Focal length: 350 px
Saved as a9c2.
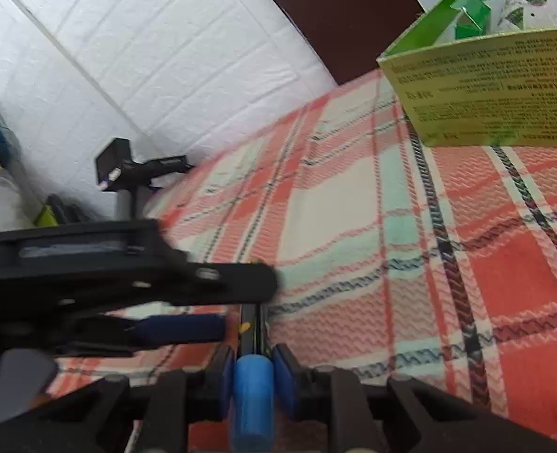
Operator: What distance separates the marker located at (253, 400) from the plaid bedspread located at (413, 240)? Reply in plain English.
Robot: It comes to 10.6 cm.
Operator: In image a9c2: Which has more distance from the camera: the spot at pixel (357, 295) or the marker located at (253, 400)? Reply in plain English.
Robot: The spot at pixel (357, 295) is the farther one.
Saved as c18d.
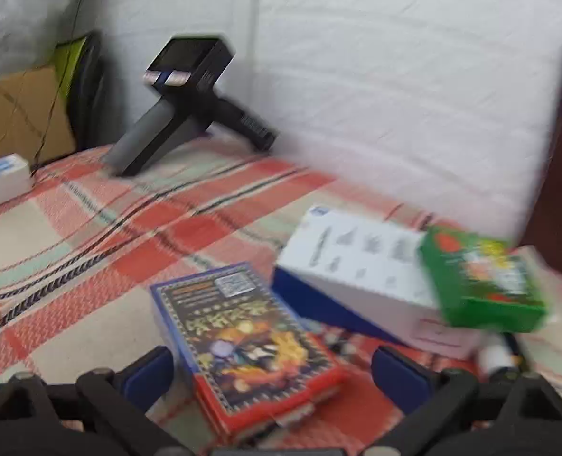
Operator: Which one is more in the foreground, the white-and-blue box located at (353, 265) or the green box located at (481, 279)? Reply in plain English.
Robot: The closer one is the green box.
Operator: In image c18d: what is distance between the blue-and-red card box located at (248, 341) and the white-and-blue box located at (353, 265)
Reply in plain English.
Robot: 6.5 cm or so.
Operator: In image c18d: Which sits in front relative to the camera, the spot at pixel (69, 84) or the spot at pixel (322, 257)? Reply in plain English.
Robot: The spot at pixel (322, 257), by the look of it.
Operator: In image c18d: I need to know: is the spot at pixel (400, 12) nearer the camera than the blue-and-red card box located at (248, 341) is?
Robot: No
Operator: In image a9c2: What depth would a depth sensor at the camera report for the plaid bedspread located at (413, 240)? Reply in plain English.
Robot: About 16.2 cm.
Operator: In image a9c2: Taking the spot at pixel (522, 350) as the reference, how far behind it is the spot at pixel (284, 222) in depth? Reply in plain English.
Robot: 17.1 cm more distance.
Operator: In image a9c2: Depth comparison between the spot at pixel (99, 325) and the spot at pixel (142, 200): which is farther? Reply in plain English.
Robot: The spot at pixel (142, 200) is further.
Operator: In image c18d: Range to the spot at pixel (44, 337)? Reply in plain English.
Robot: It's about 14.4 cm away.
